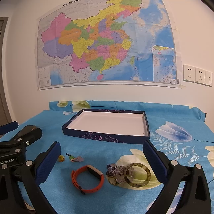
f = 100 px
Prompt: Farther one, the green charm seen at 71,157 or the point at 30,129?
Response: point at 30,129

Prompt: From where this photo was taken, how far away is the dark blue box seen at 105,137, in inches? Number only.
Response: 11.8

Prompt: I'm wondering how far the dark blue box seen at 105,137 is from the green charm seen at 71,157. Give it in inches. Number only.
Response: 4.7

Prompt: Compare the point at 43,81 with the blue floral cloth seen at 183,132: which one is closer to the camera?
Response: blue floral cloth seen at 183,132

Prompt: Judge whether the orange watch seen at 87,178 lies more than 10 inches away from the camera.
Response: No

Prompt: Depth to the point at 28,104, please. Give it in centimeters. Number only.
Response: 75.5

